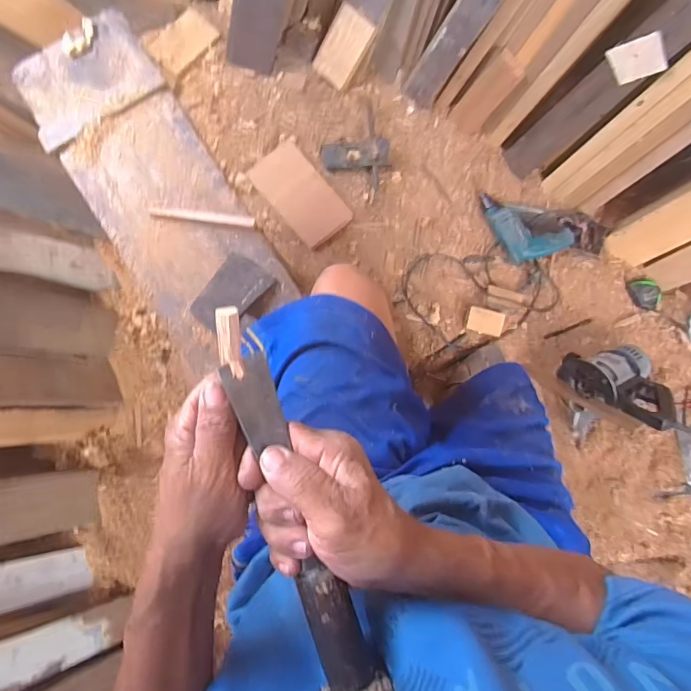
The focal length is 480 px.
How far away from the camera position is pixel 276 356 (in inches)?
24.06

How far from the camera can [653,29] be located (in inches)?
35.82

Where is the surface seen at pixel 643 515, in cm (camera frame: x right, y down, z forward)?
(81.2, 46.2, 130.5)

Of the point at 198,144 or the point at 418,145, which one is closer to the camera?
the point at 198,144

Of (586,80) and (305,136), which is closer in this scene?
(586,80)

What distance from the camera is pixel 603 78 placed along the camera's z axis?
101.8cm

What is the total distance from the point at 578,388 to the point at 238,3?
121.2 cm

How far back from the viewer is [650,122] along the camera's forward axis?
1024 millimetres

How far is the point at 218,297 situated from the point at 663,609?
563 millimetres

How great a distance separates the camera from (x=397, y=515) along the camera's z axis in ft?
0.969

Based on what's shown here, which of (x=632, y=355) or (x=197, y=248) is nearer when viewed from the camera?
(x=197, y=248)

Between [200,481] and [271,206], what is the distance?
1.055 metres

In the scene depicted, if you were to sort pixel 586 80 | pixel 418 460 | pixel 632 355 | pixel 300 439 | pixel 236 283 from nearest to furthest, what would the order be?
pixel 300 439 → pixel 418 460 → pixel 236 283 → pixel 586 80 → pixel 632 355

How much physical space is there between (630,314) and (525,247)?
0.343 meters

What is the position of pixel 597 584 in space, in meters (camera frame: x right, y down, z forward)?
(0.186, 0.177, 0.354)

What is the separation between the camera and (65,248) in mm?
1041

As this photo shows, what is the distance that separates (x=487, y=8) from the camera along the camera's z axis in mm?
1040

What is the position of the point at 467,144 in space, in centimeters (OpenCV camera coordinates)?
(33.5, -54.9, 131.1)

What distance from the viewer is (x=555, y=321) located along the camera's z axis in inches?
51.08

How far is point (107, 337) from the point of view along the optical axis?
110.8 centimetres

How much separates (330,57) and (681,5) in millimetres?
765

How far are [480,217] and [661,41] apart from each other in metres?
0.518

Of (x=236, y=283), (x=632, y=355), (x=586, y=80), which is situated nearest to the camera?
(x=236, y=283)
